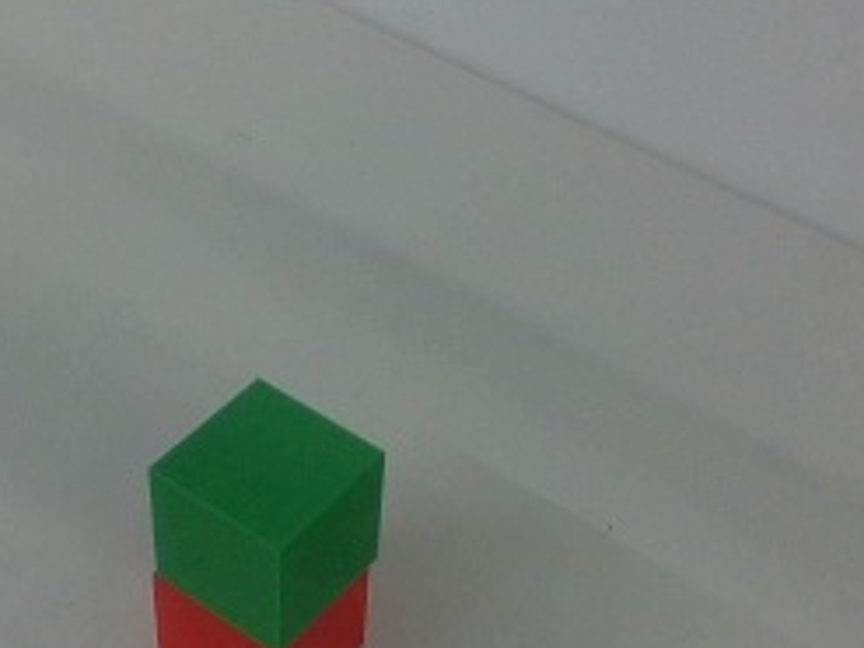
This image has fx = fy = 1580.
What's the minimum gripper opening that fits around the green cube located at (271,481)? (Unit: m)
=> 0.07
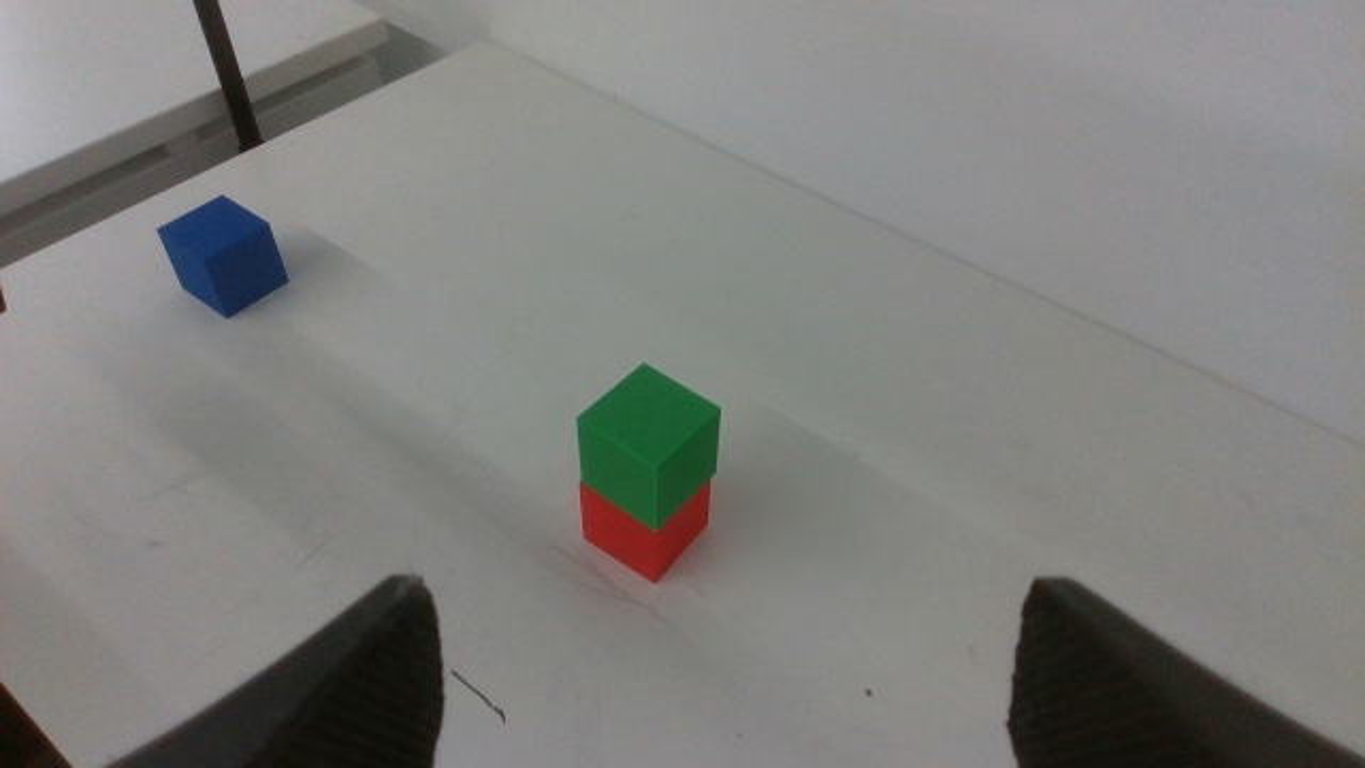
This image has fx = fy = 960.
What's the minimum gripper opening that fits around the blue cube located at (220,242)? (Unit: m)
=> 0.07
